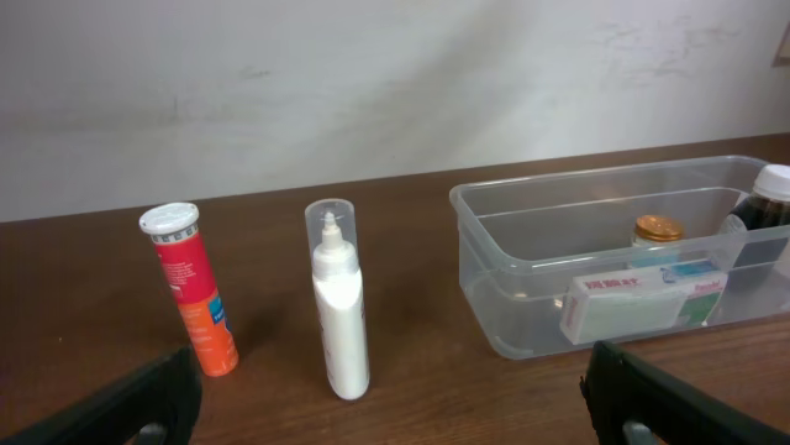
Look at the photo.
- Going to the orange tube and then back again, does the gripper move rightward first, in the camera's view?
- no
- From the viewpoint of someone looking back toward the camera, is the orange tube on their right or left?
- right
